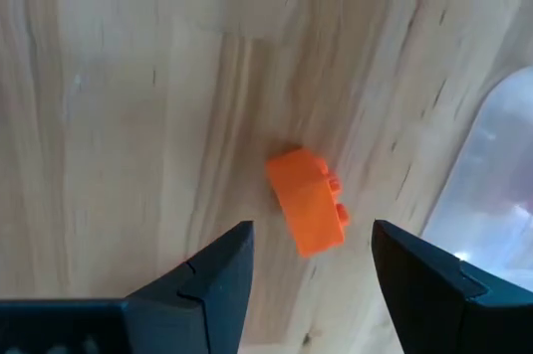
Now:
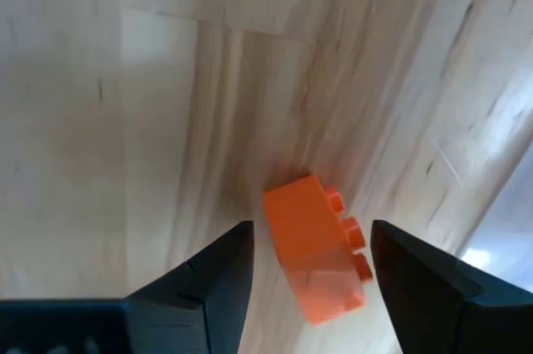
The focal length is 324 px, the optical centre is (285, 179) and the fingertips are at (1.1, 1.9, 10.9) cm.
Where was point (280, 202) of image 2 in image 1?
[279, 168]
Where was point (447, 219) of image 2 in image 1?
[413, 191]
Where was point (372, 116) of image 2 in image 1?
[346, 103]
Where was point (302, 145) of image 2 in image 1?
[294, 124]
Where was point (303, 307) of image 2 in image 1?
[296, 238]
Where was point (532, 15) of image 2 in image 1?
[457, 28]
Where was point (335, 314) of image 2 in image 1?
[323, 246]
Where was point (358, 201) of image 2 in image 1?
[340, 171]
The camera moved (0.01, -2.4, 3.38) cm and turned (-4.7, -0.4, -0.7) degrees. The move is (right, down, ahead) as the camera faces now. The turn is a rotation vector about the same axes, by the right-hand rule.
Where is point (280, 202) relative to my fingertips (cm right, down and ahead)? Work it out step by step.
In image 1: (279, 168)
Lens distortion: small
Without the rotation = (279, 168) rotated by (4.7, 0.4, 0.7) degrees = (282, 141)
Parallax in y = 141 - 202 = -61 px
Pixels from centre = 141 - 179 = -38 px
Depth = (focal length × move down - pixels from centre × move ahead) / parallax = (324 × (-2.4) - (-38) × 3.38) / (-61) = (-777.6 - (-128.44)) / (-61) = -649.16 / (-61) = 10.6 cm
Right of the camera = (x - centre x) × depth / focal length = (280 - 285) × 10.6 / 324 = -0.2 cm
Down from the camera = (y - centre y) × depth / focal length = (202 - 179) × 10.6 / 324 = 0.8 cm
Offset = (right, down, depth) - fingertips = (-0.2, 0.8, 10.6) - (1.1, 1.9, 10.9) = (-1.3, -1.1, -0.3) cm
Would closing now pinch that exact spot? maybe
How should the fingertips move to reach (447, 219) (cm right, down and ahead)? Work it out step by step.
In image 1: (413, 191)
Lens distortion: small
Without the rotation = (413, 191) rotated by (4.7, 0.4, 0.7) degrees = (416, 166)
Parallax in y = 166 - 219 = -53 px
Pixels from centre = 166 - 179 = -13 px
Depth = (focal length × move down - pixels from centre × move ahead) / parallax = (324 × (-2.4) - (-13) × 3.38) / (-53) = (-777.6 - (-43.94)) / (-53) = -733.66 / (-53) = 13.8 cm
Right of the camera = (x - centre x) × depth / focal length = (447 - 285) × 13.8 / 324 = 6.9 cm
Down from the camera = (y - centre y) × depth / focal length = (219 - 179) × 13.8 / 324 = 1.7 cm
Offset = (right, down, depth) - fingertips = (6.9, 1.7, 13.8) - (1.1, 1.9, 10.9) = (5.8, -0.2, 2.9) cm
Would closing now pinch that exact spot? no
